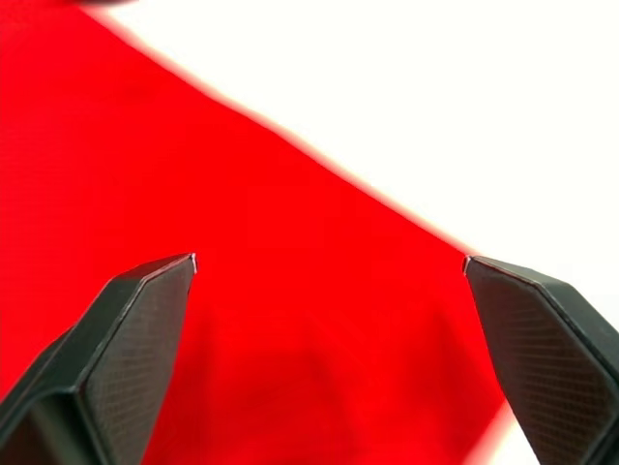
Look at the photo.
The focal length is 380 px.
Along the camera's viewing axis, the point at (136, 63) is 18.2 centimetres out.
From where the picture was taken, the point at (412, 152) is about 16.4 centimetres away.
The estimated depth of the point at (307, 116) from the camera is 18.0 centimetres.
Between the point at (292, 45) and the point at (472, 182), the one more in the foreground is the point at (472, 182).
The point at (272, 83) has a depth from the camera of 19.1 centimetres.
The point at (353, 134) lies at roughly 17.2 centimetres from the camera.
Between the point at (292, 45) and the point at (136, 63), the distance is 7.9 centimetres.
